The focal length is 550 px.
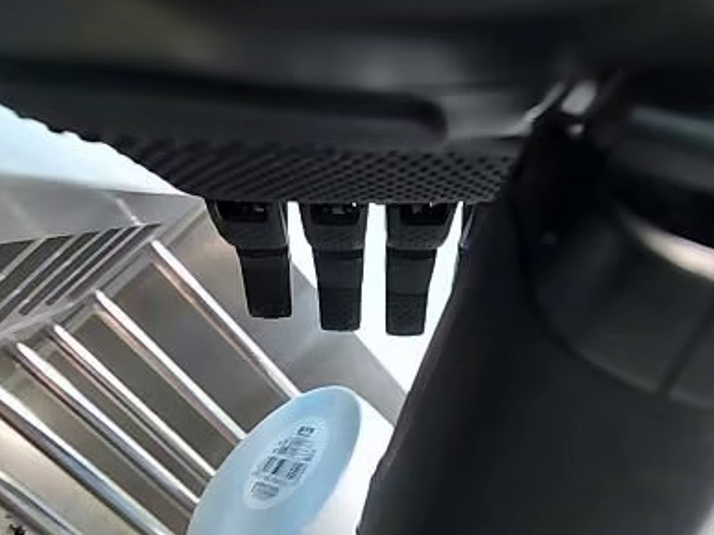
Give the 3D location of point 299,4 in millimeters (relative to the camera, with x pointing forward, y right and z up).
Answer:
(44, -4, 19)

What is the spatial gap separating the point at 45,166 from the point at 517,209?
0.360 feet

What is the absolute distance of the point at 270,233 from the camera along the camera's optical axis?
5.11 inches

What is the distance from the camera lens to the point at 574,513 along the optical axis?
0.158ft

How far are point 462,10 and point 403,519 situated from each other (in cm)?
4.8

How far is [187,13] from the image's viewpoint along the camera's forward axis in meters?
0.045

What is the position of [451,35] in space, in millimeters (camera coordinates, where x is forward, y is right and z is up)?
(44, 7, 17)

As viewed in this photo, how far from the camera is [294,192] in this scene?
85 mm

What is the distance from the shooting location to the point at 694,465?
0.151ft

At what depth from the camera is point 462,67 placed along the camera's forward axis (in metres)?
0.047

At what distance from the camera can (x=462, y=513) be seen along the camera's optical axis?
0.169 ft

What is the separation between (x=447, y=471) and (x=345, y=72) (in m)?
0.037

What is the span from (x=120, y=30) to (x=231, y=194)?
0.041 metres

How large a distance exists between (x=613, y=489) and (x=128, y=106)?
56mm

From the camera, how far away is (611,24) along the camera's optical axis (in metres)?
0.043

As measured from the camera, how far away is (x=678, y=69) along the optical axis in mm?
45

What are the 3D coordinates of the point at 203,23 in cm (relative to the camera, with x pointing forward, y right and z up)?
(4.5, -1.1, 1.8)
